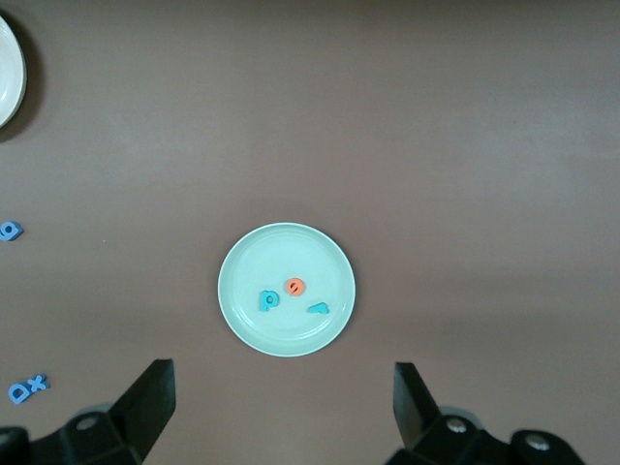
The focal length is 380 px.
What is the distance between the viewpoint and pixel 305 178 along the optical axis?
0.548 meters

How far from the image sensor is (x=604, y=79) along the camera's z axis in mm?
519

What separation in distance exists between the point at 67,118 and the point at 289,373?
0.508m

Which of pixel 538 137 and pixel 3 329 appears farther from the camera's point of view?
pixel 3 329

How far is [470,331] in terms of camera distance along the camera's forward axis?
22.13 inches

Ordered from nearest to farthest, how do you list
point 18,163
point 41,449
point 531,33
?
1. point 41,449
2. point 531,33
3. point 18,163

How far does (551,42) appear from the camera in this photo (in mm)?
516

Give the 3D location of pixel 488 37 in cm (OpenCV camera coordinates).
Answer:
(24.6, -27.5, 51.8)

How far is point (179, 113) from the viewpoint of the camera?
1.785ft

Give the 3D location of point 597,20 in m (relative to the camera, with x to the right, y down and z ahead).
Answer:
(0.391, -0.293, 0.512)

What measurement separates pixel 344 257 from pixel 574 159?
1.176ft

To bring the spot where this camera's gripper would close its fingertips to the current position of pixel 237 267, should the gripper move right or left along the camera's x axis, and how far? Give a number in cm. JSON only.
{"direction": "left", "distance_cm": 9.9}

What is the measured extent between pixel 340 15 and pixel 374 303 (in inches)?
16.43

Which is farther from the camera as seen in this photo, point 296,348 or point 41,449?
point 296,348

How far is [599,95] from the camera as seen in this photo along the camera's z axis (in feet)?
1.709

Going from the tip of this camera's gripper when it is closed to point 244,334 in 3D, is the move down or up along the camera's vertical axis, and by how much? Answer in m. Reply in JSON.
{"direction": "down", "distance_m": 0.090}

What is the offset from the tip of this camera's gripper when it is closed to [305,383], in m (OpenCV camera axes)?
(0.000, 0.172, 0.417)

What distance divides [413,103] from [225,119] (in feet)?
0.888

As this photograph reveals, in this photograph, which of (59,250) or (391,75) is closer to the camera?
(391,75)

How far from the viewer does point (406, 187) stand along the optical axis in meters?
0.544

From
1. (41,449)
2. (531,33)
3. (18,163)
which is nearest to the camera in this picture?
(41,449)

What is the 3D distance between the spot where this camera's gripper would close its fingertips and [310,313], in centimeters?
40.2

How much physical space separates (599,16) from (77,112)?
750 millimetres

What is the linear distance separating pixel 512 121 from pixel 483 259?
0.201 m

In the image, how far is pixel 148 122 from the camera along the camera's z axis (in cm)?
54.7

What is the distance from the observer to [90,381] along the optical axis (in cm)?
59.5

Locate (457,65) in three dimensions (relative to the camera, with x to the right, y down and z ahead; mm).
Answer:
(204, -237, 523)
